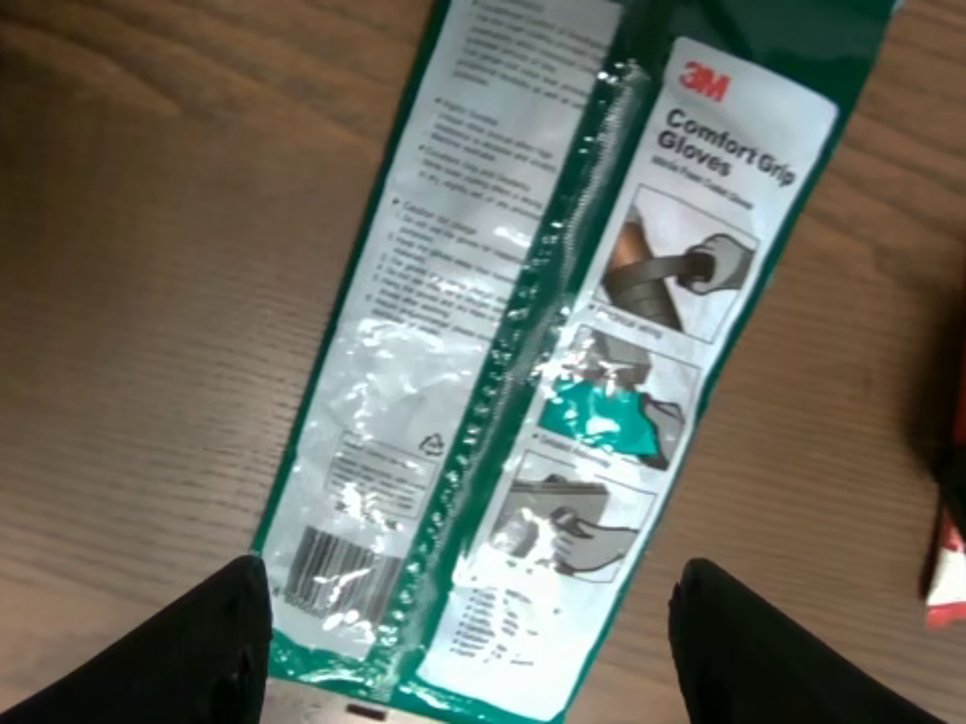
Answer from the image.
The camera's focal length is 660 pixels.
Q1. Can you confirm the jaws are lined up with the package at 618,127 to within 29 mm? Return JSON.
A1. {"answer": false}

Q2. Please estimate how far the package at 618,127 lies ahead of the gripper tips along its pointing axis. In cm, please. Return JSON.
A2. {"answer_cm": 14.5}

